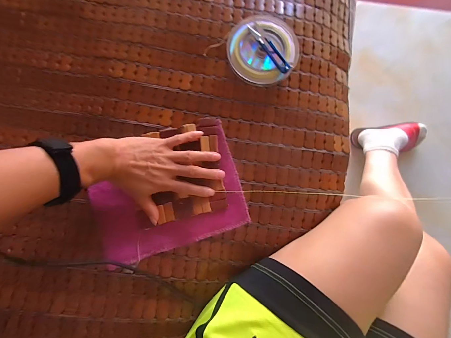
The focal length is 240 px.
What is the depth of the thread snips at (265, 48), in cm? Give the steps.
Endpoints: (249, 24), (288, 72)
Physical size ≈ 9.9 cm
Size in pixels = √((288 − 249)² + (72 − 24)²) = 62 px
Depth = focal length × physical size / size in pixels = 240 × 9.9 / 62 = 38.3 cm
